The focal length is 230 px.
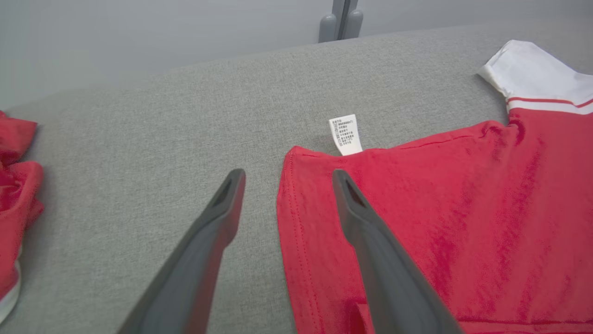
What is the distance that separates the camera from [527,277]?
145 millimetres

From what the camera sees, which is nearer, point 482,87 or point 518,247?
point 518,247

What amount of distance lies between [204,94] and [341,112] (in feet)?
0.495

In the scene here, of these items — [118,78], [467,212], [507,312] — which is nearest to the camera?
[507,312]

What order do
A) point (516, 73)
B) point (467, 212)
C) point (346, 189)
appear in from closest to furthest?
point (346, 189), point (467, 212), point (516, 73)

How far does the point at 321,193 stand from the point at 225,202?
0.362 feet

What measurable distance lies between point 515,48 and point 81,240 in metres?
0.497

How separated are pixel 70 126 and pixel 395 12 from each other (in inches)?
26.56

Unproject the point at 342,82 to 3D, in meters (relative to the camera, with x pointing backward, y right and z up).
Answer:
(-0.252, 0.052, 0.088)

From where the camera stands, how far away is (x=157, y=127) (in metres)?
0.226

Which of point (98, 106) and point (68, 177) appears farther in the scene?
point (98, 106)

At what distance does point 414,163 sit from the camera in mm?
189

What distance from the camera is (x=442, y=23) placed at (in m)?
0.601

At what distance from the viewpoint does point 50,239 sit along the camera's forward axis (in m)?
0.173

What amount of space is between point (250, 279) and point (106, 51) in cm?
59.2

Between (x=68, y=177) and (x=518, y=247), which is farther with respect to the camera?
(x=68, y=177)

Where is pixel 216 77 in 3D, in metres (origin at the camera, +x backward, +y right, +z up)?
(-0.266, -0.093, 0.099)

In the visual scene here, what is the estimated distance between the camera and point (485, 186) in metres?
0.177

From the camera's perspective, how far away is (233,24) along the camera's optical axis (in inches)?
19.23

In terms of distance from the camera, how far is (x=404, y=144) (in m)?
0.202

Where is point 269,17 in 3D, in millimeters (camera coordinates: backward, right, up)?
(-495, -57, 317)

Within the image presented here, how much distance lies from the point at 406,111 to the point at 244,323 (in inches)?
8.93

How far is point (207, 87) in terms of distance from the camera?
0.256 m
